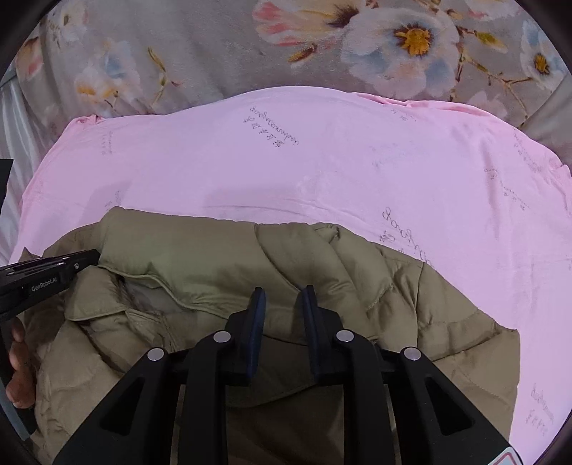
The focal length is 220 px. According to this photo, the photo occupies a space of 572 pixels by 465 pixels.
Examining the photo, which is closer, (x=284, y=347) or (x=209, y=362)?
(x=209, y=362)

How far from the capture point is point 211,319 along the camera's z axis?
118 millimetres

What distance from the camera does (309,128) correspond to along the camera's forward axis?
25.3cm

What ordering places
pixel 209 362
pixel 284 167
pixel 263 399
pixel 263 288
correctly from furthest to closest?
pixel 284 167 → pixel 263 288 → pixel 263 399 → pixel 209 362

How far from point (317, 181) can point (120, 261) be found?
185 millimetres

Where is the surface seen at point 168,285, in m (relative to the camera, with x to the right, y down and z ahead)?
(-0.074, 0.028, 0.124)

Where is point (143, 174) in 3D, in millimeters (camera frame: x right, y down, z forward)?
(-206, -94, 262)

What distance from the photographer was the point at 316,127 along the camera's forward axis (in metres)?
0.252

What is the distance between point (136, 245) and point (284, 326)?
0.116 m

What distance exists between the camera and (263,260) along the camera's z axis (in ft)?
0.414

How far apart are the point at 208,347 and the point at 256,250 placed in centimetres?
6.9

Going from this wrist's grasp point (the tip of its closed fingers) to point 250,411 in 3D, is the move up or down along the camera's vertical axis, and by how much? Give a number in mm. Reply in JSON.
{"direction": "down", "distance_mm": 48}

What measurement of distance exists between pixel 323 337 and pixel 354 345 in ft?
0.043

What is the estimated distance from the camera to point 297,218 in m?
0.189

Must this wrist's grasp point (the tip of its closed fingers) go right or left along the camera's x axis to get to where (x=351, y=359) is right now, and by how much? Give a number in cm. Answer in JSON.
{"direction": "right", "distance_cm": 2.1}

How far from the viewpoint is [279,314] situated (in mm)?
116

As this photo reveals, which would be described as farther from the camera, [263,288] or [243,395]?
[263,288]

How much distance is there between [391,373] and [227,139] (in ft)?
0.956

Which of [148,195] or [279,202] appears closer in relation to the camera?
[279,202]

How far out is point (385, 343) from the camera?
0.324 feet

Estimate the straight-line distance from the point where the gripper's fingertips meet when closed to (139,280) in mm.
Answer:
105

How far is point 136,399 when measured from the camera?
0.045 m

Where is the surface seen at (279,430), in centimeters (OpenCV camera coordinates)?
(-0.4, 9.2, 7.8)

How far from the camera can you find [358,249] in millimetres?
132

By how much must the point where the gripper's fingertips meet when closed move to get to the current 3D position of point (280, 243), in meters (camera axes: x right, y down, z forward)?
(-0.005, -0.035, 0.000)

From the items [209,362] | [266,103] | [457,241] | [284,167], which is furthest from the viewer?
[266,103]

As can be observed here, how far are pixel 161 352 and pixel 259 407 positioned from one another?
0.057 m
